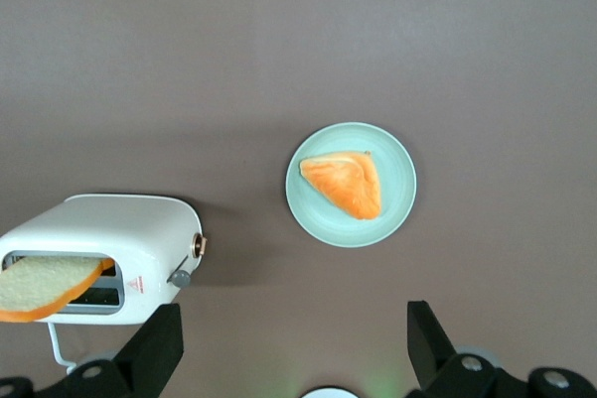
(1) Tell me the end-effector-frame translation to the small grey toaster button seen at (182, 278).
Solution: Left by 17.3 centimeters, down by 13.3 centimeters, forward by 32.4 centimeters.
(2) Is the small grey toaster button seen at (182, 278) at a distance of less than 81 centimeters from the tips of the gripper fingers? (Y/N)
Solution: Y.
